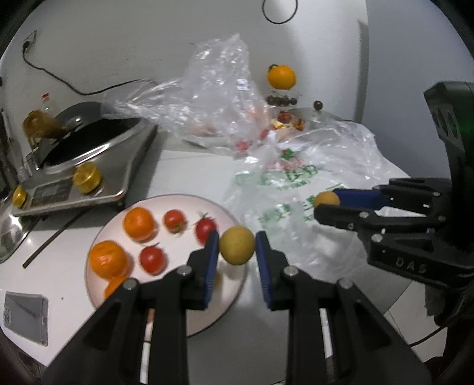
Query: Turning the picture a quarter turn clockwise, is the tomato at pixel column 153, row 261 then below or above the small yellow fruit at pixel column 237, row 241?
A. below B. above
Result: B
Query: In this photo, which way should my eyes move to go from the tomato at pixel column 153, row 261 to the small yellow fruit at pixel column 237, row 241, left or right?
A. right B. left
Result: A
